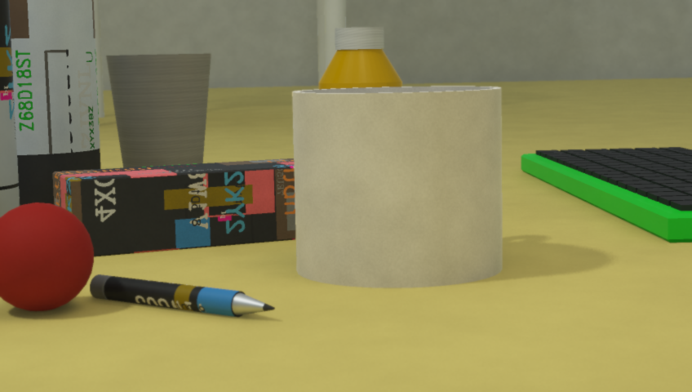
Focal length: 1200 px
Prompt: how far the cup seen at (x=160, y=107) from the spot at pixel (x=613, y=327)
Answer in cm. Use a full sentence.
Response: The segment joining the cup seen at (x=160, y=107) and the spot at pixel (x=613, y=327) has a length of 43.2 cm.

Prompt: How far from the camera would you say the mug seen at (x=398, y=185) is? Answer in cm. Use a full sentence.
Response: Looking through the camera, the mug seen at (x=398, y=185) is about 46.7 cm away.

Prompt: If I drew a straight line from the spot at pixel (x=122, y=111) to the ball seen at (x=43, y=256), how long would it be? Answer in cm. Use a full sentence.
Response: As the crow flies, the spot at pixel (x=122, y=111) to the ball seen at (x=43, y=256) is 36.0 cm.

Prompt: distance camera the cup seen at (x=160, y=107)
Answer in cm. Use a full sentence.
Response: From the viewpoint of this photo, the cup seen at (x=160, y=107) is 76.2 cm away.

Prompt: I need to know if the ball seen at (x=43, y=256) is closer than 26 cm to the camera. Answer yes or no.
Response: No

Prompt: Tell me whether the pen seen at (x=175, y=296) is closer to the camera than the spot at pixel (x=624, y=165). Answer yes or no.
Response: Yes

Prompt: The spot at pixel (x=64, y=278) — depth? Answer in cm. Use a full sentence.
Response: The spot at pixel (x=64, y=278) appears at a camera distance of 42.7 cm.

